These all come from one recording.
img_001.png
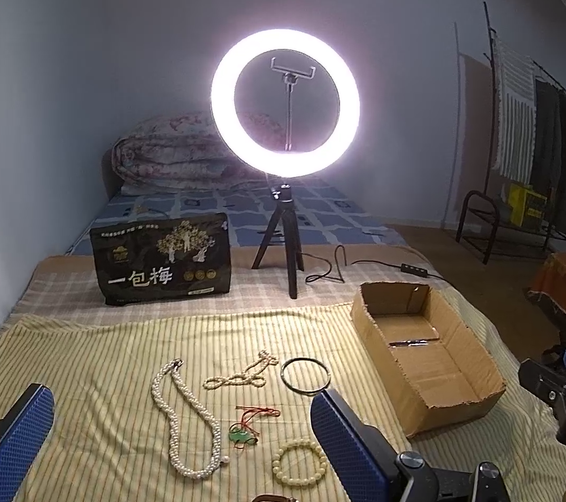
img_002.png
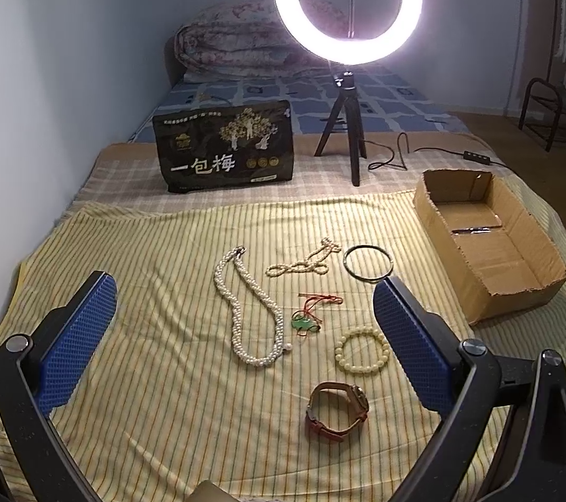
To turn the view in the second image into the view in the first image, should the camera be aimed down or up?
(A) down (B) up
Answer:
B
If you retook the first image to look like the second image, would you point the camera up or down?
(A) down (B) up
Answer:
A
